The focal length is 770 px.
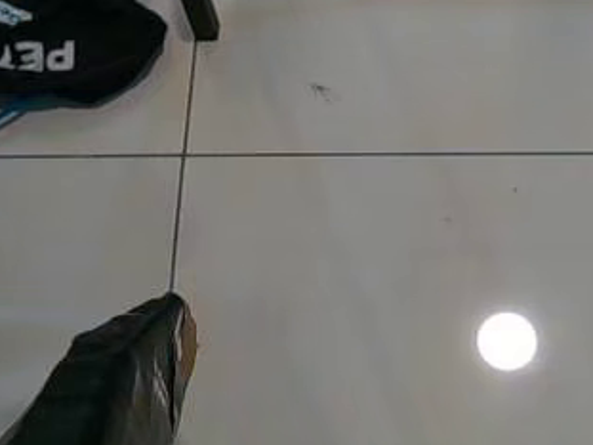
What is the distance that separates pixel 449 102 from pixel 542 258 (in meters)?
0.181

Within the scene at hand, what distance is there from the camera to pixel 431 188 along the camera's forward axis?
731 millimetres

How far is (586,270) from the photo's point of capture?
0.689 m

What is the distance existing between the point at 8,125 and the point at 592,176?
23.02 inches

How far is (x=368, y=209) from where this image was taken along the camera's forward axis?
2.407 ft

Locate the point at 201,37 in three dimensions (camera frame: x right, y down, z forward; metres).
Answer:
(-0.097, -0.192, 0.799)

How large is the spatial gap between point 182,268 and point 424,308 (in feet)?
0.763

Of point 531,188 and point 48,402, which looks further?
point 531,188

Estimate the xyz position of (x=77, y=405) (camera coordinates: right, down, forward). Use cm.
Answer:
(-2.2, 1.9, 8.0)

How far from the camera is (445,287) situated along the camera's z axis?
70.2cm

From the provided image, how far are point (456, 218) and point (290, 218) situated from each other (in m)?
0.158

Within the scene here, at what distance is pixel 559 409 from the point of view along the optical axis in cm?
65.6

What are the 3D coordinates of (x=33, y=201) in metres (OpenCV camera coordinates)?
(-0.259, -0.022, 0.779)

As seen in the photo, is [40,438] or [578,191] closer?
[40,438]

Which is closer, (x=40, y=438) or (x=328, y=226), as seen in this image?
(x=40, y=438)

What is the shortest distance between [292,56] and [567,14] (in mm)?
285

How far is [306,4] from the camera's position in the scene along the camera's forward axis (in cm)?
80.5

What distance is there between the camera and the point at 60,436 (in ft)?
0.249

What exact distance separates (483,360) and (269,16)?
0.411 m

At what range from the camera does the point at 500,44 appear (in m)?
0.768

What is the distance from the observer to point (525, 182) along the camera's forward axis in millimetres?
721
